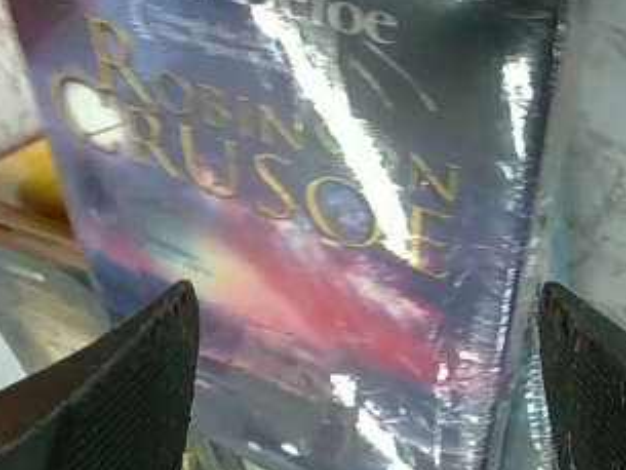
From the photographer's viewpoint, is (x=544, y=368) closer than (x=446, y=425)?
Yes

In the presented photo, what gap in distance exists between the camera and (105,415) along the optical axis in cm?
10.1

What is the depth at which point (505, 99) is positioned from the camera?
147mm

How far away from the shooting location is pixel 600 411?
0.106 meters

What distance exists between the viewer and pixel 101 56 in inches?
7.87

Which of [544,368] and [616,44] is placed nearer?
[544,368]

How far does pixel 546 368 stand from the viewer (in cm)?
14.0

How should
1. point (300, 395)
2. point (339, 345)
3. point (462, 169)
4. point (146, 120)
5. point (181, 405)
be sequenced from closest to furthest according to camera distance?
point (181, 405) → point (462, 169) → point (146, 120) → point (339, 345) → point (300, 395)

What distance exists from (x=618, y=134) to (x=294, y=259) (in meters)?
0.103

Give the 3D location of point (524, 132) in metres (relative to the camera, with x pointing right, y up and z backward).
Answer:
(0.040, 0.020, -0.150)

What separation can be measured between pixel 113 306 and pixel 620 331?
20.9 cm

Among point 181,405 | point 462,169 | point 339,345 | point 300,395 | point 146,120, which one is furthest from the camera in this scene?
point 300,395

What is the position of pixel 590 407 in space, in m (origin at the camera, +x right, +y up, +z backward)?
(0.039, -0.024, -0.110)

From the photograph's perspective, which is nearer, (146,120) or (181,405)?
(181,405)

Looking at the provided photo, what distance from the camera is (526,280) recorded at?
0.179 meters

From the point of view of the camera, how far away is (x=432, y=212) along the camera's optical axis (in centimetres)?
17.2

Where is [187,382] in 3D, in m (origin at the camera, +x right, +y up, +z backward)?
(-0.021, -0.025, -0.142)

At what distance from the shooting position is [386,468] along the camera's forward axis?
0.824ft

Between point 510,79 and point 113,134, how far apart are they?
0.115 metres

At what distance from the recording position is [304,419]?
261mm

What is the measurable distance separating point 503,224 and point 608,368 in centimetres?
6.7

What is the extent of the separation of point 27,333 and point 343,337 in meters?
0.281

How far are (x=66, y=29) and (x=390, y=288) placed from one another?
0.103 meters
